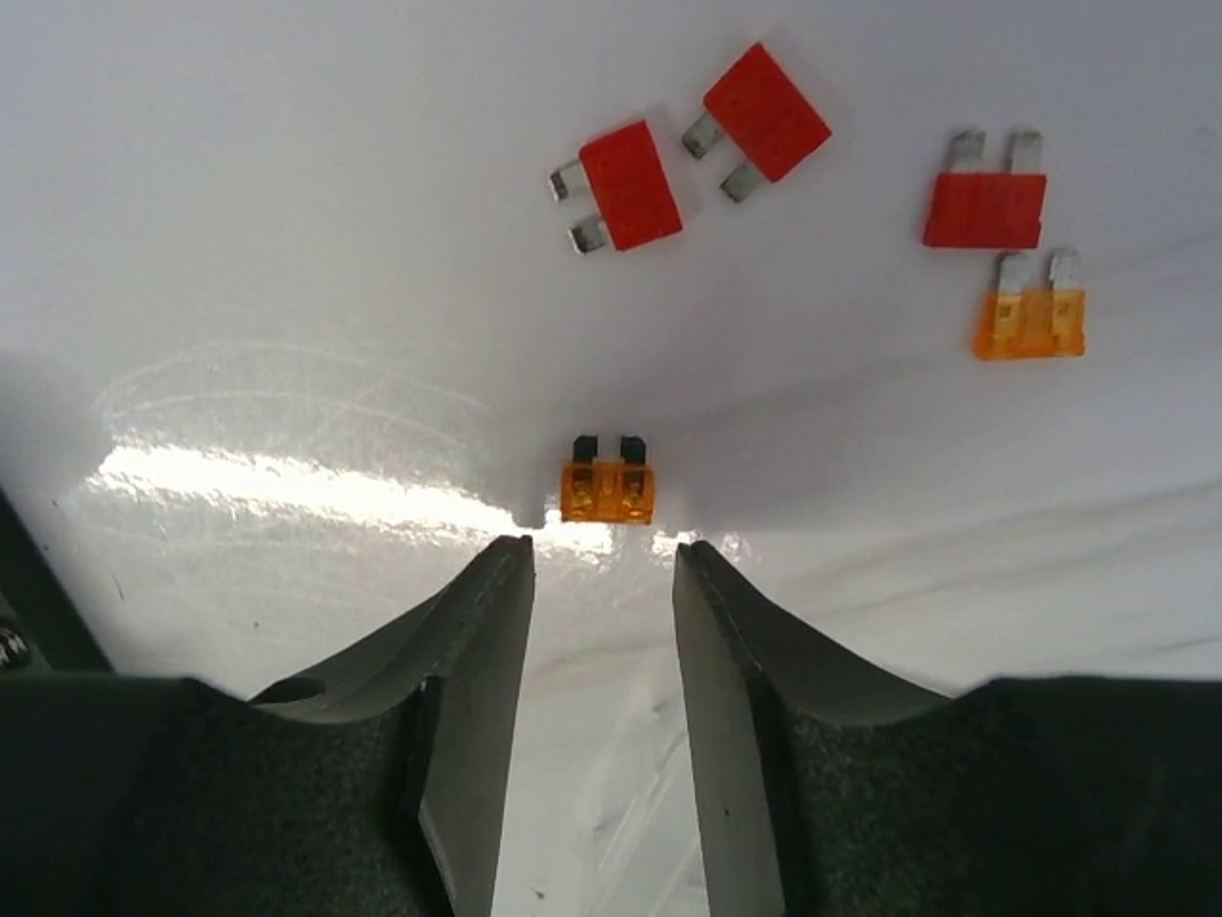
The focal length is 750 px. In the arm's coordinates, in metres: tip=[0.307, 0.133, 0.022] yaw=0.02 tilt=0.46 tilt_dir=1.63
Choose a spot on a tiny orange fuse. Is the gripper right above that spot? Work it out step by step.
Tiny orange fuse: pixel (600, 491)
Where the gripper would land: (590, 528)
Error right in the picture ≈ 0.002 m
Error up in the picture ≈ 0.010 m
Picture right, in the arm's axes = (cos(yaw), sin(yaw)) = (cos(0.02), sin(0.02)) = (1.000, 0.020)
Picture up, in the arm's axes = (-sin(yaw), cos(yaw)) = (-0.020, 1.000)
Move = error right * picture right + error up * picture up = 0.002 * (1.000, 0.020) + 0.010 * (-0.020, 1.000) = (0.002, 0.010) m
New position = tip + move = (0.307, 0.133) + (0.002, 0.010) = (0.309, 0.143) m
Distance to move = sqrt(0.002^2 + 0.010^2) = 0.010 m
Lined up (within 0.02 m)? 0.010 < 0.02, so yes
